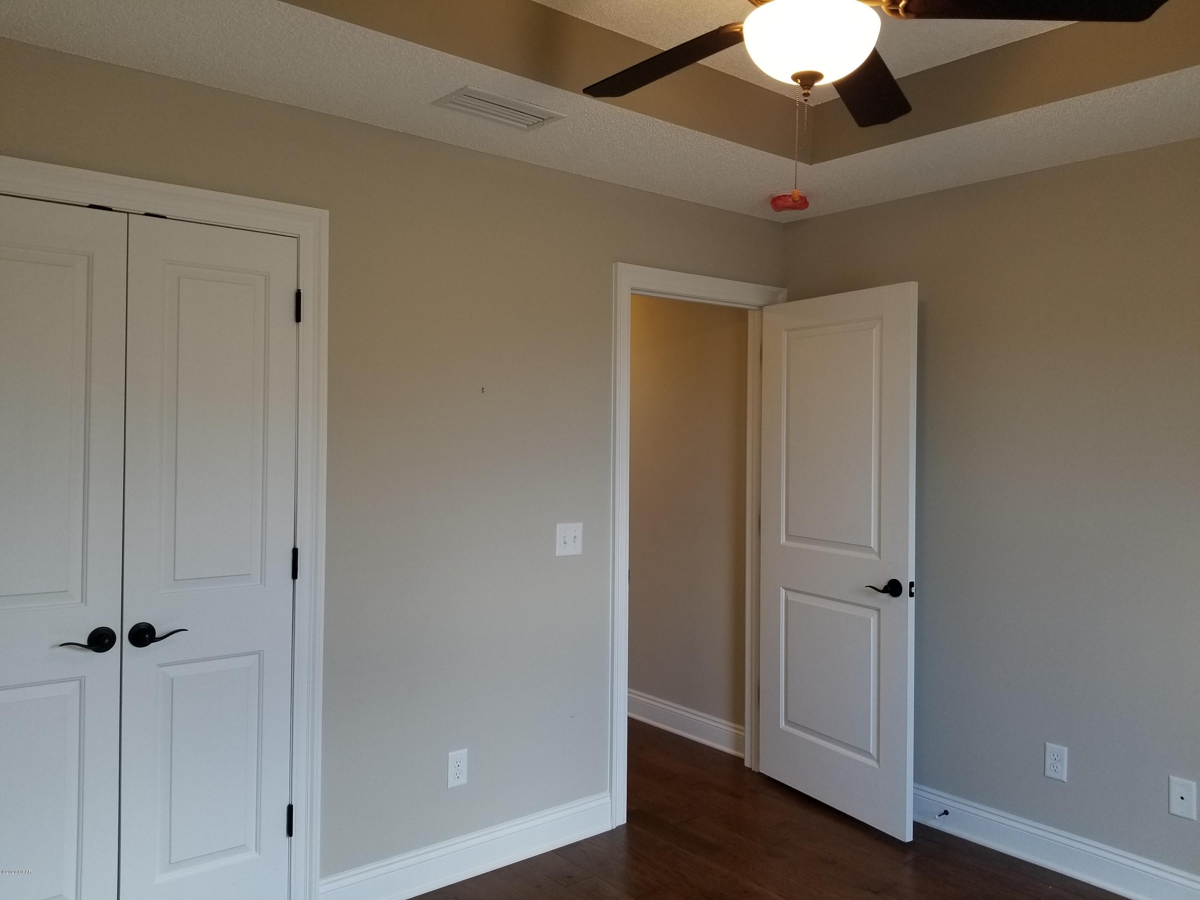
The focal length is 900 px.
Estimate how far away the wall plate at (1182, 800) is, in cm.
277.0
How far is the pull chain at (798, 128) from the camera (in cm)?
190.0
